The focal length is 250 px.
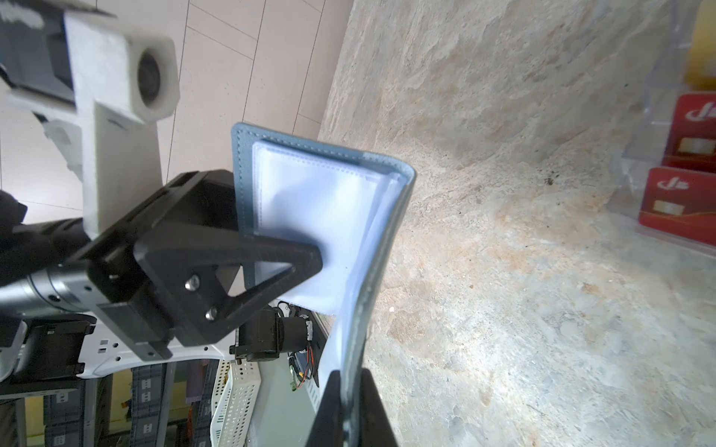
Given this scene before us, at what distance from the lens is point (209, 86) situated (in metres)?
0.552

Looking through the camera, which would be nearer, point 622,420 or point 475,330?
point 622,420

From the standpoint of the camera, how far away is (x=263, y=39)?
56.3 cm

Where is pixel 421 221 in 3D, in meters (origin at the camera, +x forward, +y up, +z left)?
(0.318, 0.023, -0.096)

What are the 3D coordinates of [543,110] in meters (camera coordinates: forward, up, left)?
(0.220, 0.108, -0.174)

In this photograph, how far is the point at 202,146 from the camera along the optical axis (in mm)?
587

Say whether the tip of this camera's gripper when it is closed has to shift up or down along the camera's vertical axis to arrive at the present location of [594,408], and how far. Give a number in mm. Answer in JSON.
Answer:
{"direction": "down", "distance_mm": 57}

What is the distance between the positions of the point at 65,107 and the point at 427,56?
1.253 ft

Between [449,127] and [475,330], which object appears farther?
[449,127]

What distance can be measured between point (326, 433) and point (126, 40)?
0.140 meters

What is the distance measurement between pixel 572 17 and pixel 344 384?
319 millimetres

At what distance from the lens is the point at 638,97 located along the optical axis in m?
0.174

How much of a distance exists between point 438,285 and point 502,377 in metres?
0.097

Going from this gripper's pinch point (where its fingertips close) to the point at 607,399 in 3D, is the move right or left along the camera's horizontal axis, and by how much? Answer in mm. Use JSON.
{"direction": "right", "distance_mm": 177}

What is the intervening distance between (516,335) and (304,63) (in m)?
0.673

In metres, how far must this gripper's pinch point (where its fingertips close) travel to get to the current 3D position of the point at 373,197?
0.070

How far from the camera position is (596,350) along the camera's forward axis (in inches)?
6.88

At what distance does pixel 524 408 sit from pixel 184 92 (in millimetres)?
731

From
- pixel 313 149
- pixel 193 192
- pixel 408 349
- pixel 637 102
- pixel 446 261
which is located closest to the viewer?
pixel 313 149

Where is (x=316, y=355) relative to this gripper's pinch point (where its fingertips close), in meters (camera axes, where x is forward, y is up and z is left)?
(0.373, -0.149, 0.052)

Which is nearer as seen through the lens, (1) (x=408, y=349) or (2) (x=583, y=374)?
(2) (x=583, y=374)

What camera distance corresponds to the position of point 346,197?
11.1 cm

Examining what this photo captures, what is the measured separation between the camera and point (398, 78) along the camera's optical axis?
39.2 cm

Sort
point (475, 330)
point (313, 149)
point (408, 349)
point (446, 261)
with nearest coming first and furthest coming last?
1. point (313, 149)
2. point (475, 330)
3. point (446, 261)
4. point (408, 349)

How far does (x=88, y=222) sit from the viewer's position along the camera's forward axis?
0.358 ft

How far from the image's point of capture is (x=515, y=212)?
0.229 metres

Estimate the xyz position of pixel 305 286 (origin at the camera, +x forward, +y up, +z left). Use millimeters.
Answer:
(148, -25, 24)
